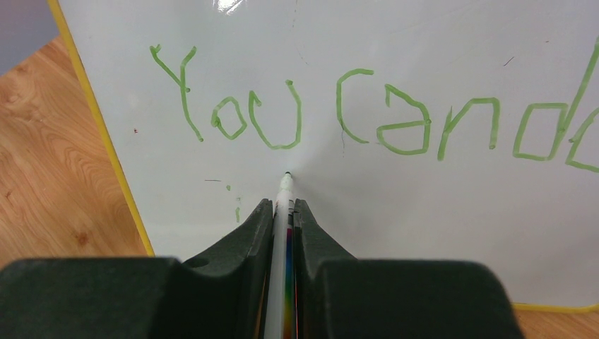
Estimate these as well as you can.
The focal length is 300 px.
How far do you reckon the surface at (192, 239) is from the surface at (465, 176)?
It comes to 20.0 centimetres.
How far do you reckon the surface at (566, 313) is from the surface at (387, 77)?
It comes to 24.8 centimetres.
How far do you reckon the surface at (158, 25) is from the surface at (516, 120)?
It comes to 20.3 centimetres.
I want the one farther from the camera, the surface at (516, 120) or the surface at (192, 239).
The surface at (192, 239) is farther.
